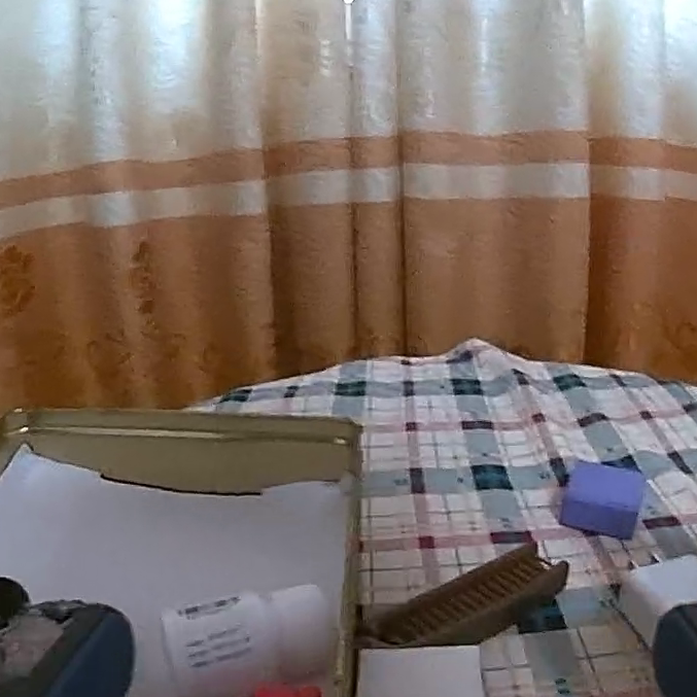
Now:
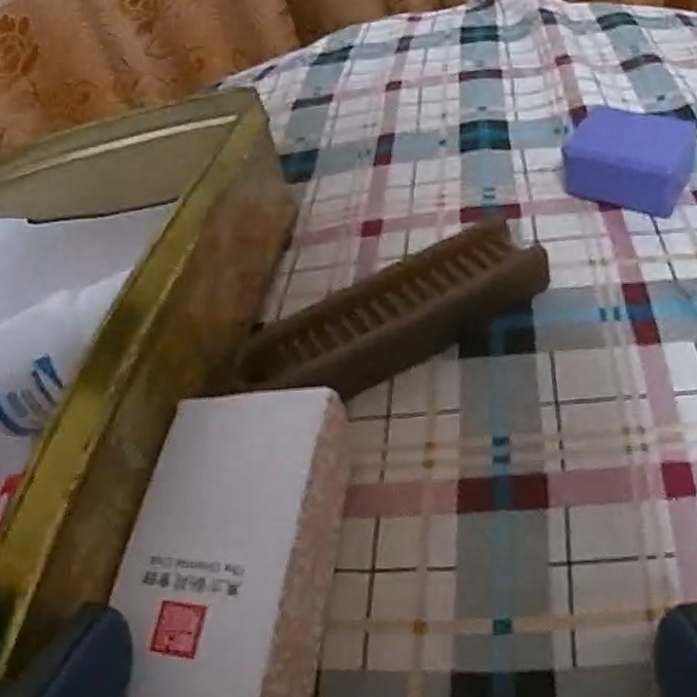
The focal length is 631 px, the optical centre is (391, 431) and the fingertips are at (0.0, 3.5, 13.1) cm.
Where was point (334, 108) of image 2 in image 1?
[365, 439]
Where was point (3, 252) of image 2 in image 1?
[73, 494]
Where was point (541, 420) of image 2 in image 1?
[582, 668]
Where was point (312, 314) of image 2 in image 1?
[420, 601]
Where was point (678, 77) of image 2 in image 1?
[621, 432]
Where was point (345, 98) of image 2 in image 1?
[373, 431]
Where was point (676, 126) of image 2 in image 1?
[634, 477]
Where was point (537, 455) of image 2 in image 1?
[585, 687]
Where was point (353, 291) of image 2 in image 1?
[444, 588]
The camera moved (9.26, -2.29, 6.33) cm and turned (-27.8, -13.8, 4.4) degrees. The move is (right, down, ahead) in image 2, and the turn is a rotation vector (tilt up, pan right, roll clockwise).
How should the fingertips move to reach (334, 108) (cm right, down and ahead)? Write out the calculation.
In image 1: (365, 439)
Lens distortion: large, but it has little effect on this depth
Corrected for the turn = (365, 439) rotated by (27.8, 13.8, -4.4) degrees = (516, 100)
Parallax in x = 516 - 334 = 182 px
Pixels from centre = 516 - 391 = 125 px
Depth = (focal length * move right - pixels from centre * move ahead) / parallax = (631 * 9.26 - 125 * 6.33) / 182 = (5843.06 - 791.25) / 182 = 5051.81 / 182 = 27.8 cm
Right of the camera: about -2.8 cm
Down from the camera: about -15.8 cm
Offset = (right, down, depth) - fingertips = (-2.8, -15.8, 27.8) - (0.0, 3.5, 13.1) = (-2.8, -19.3, 14.7) cm
If I closed now, would that point be between the fingertips? no
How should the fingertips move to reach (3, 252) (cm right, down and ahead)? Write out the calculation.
In image 1: (73, 494)
Lens distortion: too large to triangulate
Depth by eye: about 24.5 cm
Right of the camera: about -18.0 cm
Down from the camera: about -8.3 cm
Offset = (right, down, depth) - fingertips = (-18.0, -8.3, 24.5) - (0.0, 3.5, 13.1) = (-18.0, -11.8, 11.4) cm
If I closed now, would that point be between the fingertips? no
